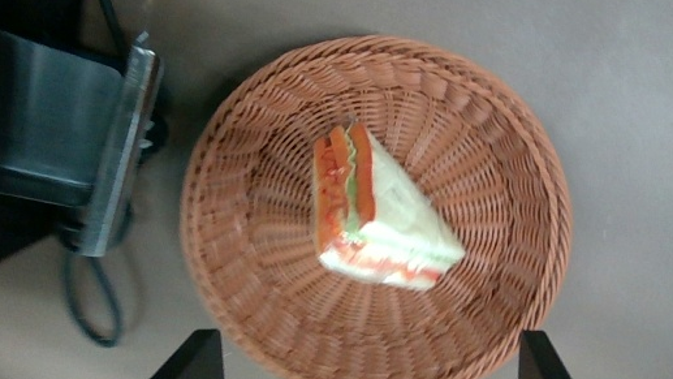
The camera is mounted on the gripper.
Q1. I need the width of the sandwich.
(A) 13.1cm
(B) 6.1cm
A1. (A) 13.1cm

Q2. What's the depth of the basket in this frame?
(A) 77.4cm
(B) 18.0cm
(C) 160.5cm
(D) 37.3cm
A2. (D) 37.3cm

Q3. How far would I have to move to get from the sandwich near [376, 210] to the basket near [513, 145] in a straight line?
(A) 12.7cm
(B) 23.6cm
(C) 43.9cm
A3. (A) 12.7cm

